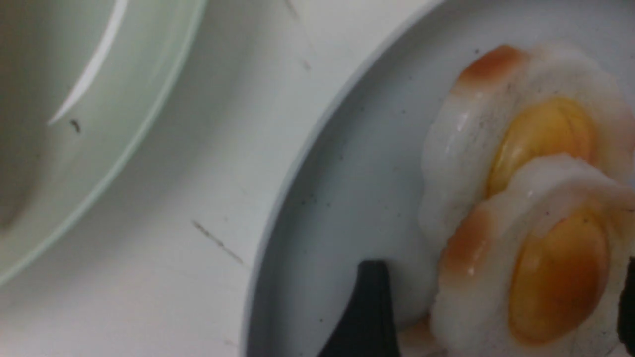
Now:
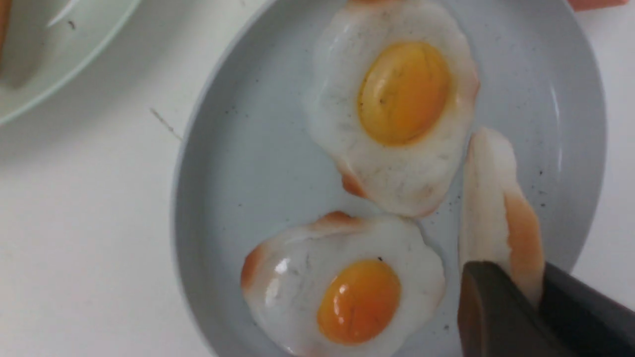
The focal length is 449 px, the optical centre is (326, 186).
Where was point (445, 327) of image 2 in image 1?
out of view
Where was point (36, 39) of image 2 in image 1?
[27, 152]
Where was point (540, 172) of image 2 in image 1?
out of view
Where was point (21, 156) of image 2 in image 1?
[20, 306]
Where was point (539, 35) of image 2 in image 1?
out of view
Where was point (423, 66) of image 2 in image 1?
[560, 126]
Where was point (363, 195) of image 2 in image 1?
hidden
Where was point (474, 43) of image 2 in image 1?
[617, 84]
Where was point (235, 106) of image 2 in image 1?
[308, 208]
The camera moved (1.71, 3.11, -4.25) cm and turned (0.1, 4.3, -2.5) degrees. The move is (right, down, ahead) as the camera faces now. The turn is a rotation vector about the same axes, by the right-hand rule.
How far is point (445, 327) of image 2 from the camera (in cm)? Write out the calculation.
Same point in image 1: out of view, so can't triangulate
Depth by eye: about 21.4 cm
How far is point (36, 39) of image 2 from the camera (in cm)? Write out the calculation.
Same point in image 1: (27, 152)
Lens distortion: small
With the camera's turn undone = (27, 152) rotated by (-0.1, -4.3, 2.5) degrees = (-22, 136)
Shift in y = 136 - 39 = 97 px
Pixels from centre = 136 - 186 = -50 px
Depth = (focal length * move down - pixels from centre * move ahead) / shift = (449 * 3.11 - (-50) * (-4.25)) / 97 = (1396.39 - 212.5) / 97 = 1183.89 / 97 = 12.2 cm
